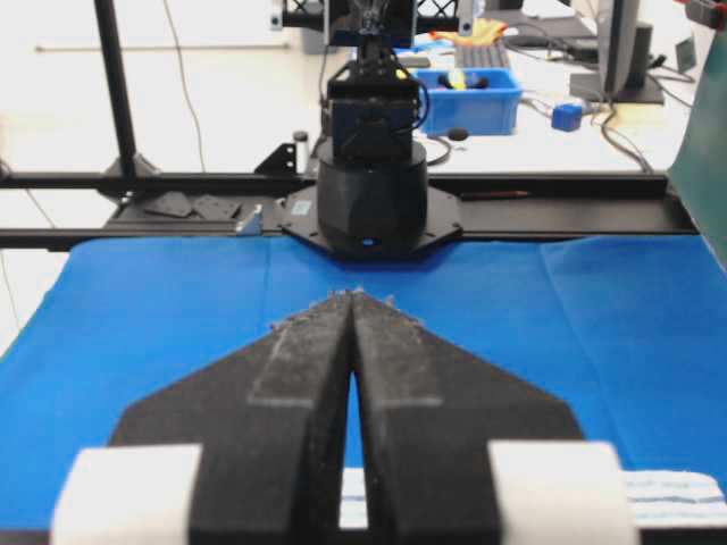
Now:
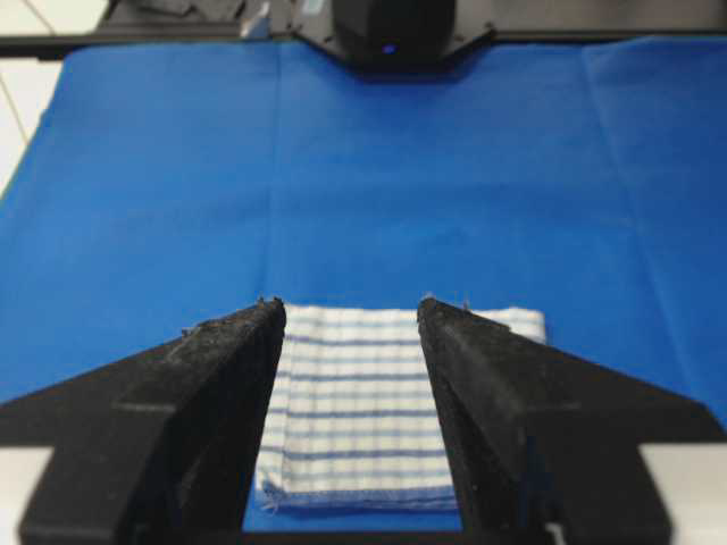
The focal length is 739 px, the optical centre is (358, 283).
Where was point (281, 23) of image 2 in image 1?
[272, 224]
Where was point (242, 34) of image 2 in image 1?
[237, 230]
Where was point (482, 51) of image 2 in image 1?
[451, 246]
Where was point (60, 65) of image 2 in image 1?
[67, 254]
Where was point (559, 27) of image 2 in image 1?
[519, 229]
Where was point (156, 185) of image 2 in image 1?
[147, 352]
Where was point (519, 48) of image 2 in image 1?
[484, 245]
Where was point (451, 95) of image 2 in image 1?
[424, 281]
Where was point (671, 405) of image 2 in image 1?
on the gripper
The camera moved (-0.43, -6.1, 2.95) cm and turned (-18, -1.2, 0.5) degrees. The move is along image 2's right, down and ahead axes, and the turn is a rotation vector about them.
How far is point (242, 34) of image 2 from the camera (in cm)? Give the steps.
Match in image 1: (237, 230)
Lens distortion: small
With the camera's turn undone = (237, 230) rotated by (18, 1.2, -0.5) degrees = (243, -15)
Parallax in y = -15 - 34 = -49 px
Pixels from centre = -15 - 283 = -298 px
Depth = (focal length * move down - pixels from centre * move ahead) / parallax = (739 * (-6.1) - (-298) * 2.95) / (-49) = (-4507.9 - (-879.1)) / (-49) = -3628.8 / (-49) = 74.1 cm
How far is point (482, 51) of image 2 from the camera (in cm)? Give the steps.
Match in image 1: (451, 246)
Lens distortion: small
With the camera's turn undone = (451, 246) rotated by (18, 1.2, -0.5) degrees = (472, 0)
Parallax in y = 0 - 51 = -51 px
Pixels from centre = 0 - 283 = -283 px
Depth = (focal length * move down - pixels from centre * move ahead) / parallax = (739 * (-6.1) - (-283) * 2.95) / (-51) = (-4507.9 - (-834.85)) / (-51) = -3673.05 / (-51) = 72.0 cm
